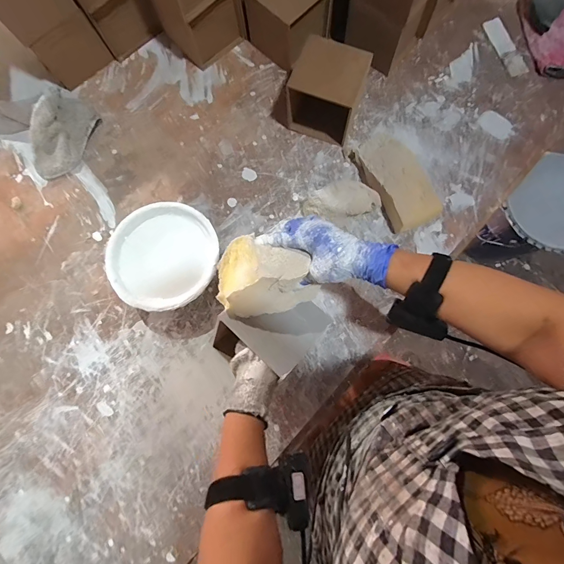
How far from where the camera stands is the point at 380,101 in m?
0.621

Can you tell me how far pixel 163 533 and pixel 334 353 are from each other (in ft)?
1.194

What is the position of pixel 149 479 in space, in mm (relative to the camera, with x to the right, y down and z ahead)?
(-199, 296, 537)

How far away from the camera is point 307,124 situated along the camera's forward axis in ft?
1.978

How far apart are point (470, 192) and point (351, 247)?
33.7 centimetres

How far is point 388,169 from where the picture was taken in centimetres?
54.4

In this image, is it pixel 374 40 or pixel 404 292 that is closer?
pixel 404 292

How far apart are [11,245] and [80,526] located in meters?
0.472

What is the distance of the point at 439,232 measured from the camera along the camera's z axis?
571 millimetres

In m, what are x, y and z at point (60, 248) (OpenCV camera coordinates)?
(-0.390, -0.062, 0.608)

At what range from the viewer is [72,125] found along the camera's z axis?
618 millimetres

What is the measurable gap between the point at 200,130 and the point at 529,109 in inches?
24.54

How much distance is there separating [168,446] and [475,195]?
66.1 centimetres

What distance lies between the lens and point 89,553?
0.529 meters

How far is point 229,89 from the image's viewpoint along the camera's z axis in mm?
646

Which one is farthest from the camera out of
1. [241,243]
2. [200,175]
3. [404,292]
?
[200,175]

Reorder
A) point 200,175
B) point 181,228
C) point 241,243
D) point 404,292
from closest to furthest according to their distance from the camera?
point 404,292, point 241,243, point 181,228, point 200,175

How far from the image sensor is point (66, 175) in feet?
2.061

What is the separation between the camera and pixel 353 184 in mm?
532

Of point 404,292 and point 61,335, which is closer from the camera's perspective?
point 404,292

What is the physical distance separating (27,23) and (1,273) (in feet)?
1.349

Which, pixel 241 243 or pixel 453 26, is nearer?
pixel 241 243

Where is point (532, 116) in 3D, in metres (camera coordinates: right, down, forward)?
(0.475, -0.314, 0.594)
